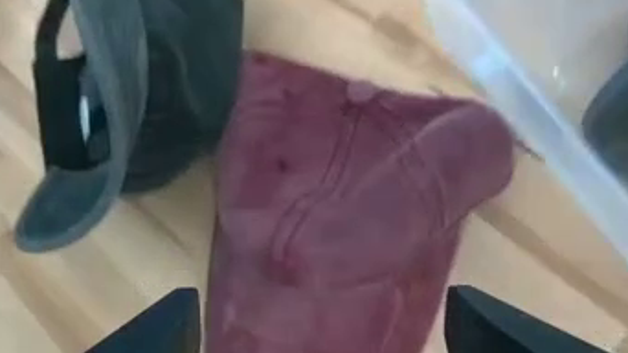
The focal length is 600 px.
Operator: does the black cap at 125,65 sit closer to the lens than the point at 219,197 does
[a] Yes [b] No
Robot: [a] Yes
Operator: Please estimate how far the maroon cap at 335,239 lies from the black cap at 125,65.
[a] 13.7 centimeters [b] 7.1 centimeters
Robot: [a] 13.7 centimeters
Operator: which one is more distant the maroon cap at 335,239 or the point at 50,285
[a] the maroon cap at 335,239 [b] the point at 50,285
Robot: [b] the point at 50,285
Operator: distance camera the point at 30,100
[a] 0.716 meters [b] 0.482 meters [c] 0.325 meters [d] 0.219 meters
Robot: [b] 0.482 meters
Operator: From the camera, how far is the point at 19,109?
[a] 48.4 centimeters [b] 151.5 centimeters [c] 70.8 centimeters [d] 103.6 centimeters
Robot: [a] 48.4 centimeters
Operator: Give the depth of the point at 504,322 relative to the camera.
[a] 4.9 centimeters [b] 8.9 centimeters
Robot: [b] 8.9 centimeters
